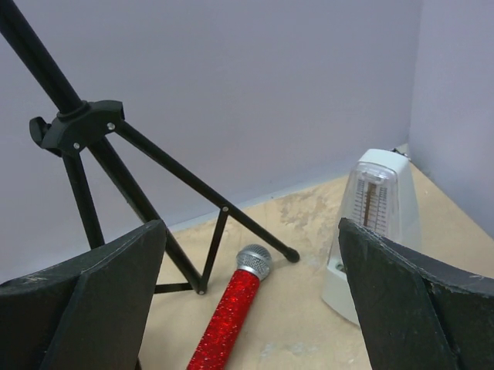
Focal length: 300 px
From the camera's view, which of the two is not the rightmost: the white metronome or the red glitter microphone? the red glitter microphone
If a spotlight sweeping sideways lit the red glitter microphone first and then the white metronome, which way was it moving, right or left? right
